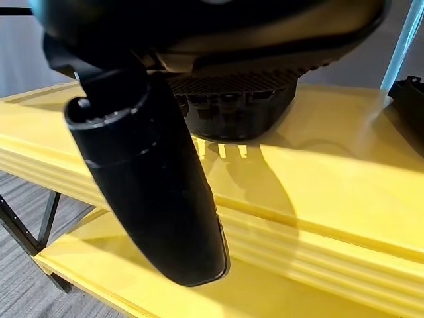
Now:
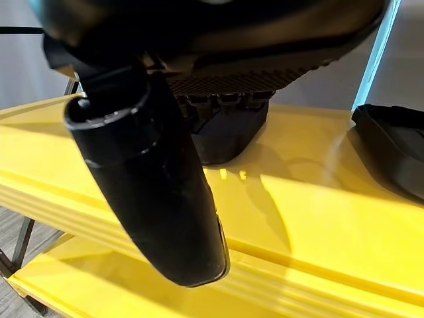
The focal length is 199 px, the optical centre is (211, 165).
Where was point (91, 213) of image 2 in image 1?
hidden
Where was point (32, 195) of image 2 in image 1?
[63, 169]
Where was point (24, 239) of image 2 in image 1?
[49, 221]
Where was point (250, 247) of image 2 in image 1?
[290, 220]
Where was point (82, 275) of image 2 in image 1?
[104, 254]
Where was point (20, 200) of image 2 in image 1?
[51, 174]
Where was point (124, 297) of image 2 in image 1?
[144, 276]
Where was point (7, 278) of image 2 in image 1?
[33, 256]
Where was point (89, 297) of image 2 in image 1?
[111, 275]
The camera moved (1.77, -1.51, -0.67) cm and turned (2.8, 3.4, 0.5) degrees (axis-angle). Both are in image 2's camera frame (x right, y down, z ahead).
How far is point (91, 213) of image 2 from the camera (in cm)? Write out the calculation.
Same point in image 1: hidden, so can't triangulate
Estimated depth: about 17.3 cm
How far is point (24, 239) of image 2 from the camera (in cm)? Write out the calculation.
Same point in image 1: (49, 221)
Lens distortion: small
Without the rotation = (49, 221) rotated by (-2.8, -3.4, -0.5) degrees = (26, 237)
Parallax in x = 26 - 24 = 2 px, too small to triangulate
Estimated depth: about 57.1 cm
